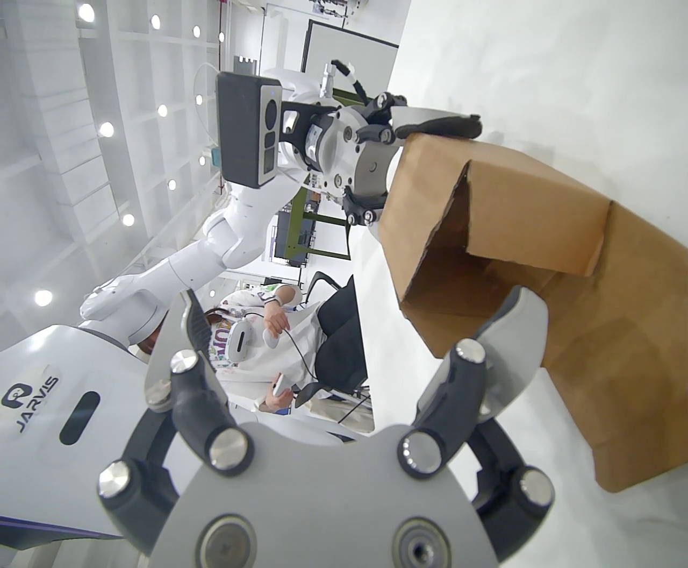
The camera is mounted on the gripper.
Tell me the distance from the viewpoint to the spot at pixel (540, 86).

159 millimetres

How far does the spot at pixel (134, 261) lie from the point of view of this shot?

4662 millimetres

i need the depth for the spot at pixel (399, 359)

323 millimetres

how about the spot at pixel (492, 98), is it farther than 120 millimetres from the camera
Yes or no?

Yes

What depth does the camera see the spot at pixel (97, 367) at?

341 millimetres

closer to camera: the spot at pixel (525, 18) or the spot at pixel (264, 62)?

The spot at pixel (525, 18)

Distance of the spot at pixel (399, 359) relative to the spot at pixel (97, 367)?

430 millimetres

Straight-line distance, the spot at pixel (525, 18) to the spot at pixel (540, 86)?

69 millimetres

